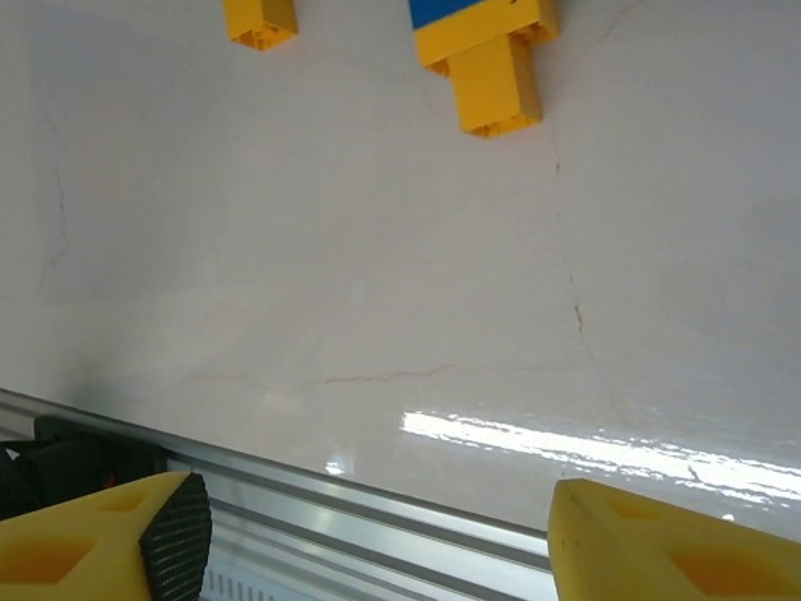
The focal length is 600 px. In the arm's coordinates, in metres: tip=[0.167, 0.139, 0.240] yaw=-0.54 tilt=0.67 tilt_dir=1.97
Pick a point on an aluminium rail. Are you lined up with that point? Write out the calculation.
Aluminium rail: at (387, 531)
Going straight down, the gripper lands at: (635, 322)
Gap right in the image ≈ -0.142 m
Gap up in the image ≈ -0.148 m
Image right, in the arm's axes = (cos(yaw), sin(yaw)) = (cos(-0.54), sin(-0.54)) = (0.858, -0.514)
Image up, in the arm's axes = (-sin(yaw), cos(yaw)) = (0.514, 0.858)
Move = gap right * image right + gap up * image up = -0.142 * (0.858, -0.514) + (-0.148) * (0.514, 0.858) = (-0.198, -0.054) m
New position = tip + move = (0.167, 0.139) + (-0.198, -0.054) = (-0.031, 0.085) m
Distance to move = sqrt((-0.198)^2 + (-0.054)^2) = 0.205 m
Lined up (within 0.02 m)? 0.205 >= 0.02, so no
